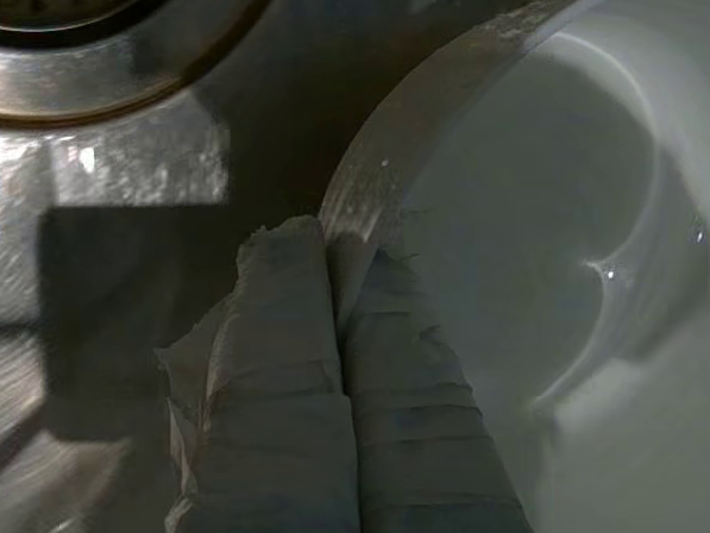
<question>What's the camera depth reading for the spot at pixel column 5, row 531 in meters? Answer in a sentence.</question>
<answer>The distance from the camera to the spot at pixel column 5, row 531 comes out to 0.178 m.</answer>
<question>distance camera the spot at pixel column 57, row 244
I need it in meters. Answer in a sentence.</question>
<answer>Measured from the camera, the spot at pixel column 57, row 244 is 0.163 m away.</answer>
<question>Distance of the spot at pixel column 7, row 268 from the lens in meters? Answer in a sentence.</question>
<answer>In camera coordinates, the spot at pixel column 7, row 268 has a depth of 0.158 m.</answer>
<question>Checking: how far is the spot at pixel column 372, row 32 from my camera right now in meters? Answer in a sentence.</question>
<answer>The distance between the lens and the spot at pixel column 372, row 32 is 0.176 m.</answer>
<question>Could you estimate how far the spot at pixel column 232, row 42 is from the camera in meters? Answer in a sentence.</question>
<answer>The depth of the spot at pixel column 232, row 42 is 0.165 m.</answer>
<question>Can you tell how far the spot at pixel column 205, row 294 is from the camera in meters? Answer in a sentence.</question>
<answer>Judging by eye, the spot at pixel column 205, row 294 is 0.185 m from the camera.</answer>
